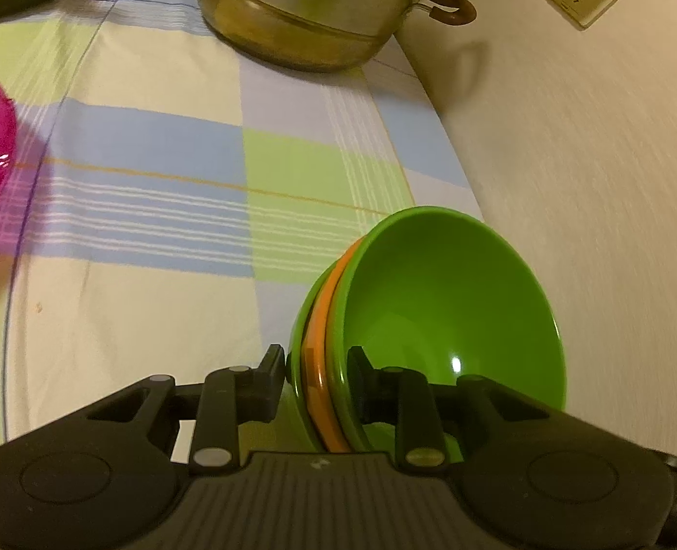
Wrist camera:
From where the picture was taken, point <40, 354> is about 15.8 centimetres away.
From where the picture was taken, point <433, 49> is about 50.7 centimetres away.
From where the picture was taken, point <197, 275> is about 23.0 centimetres away.
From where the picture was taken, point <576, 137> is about 32.1 centimetres away.
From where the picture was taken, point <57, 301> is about 17.5 centimetres away.
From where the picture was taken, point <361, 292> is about 19.9 centimetres away.
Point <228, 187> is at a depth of 27.0 centimetres.
